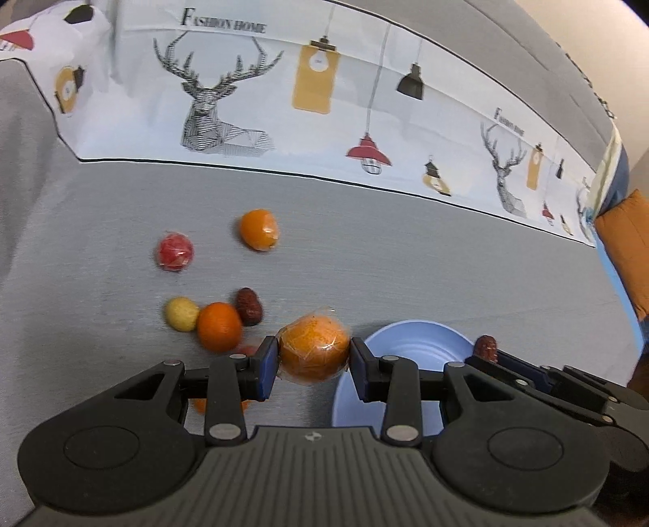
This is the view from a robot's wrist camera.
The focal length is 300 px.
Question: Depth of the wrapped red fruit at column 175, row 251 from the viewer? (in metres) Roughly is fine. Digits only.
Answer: 0.23

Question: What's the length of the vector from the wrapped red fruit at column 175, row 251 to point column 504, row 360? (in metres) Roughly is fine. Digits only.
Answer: 0.27

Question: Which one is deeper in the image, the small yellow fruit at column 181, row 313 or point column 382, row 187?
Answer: point column 382, row 187

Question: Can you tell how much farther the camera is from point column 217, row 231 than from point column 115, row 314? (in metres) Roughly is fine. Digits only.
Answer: 0.08

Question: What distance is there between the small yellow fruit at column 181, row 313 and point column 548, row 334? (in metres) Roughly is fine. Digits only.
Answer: 0.51

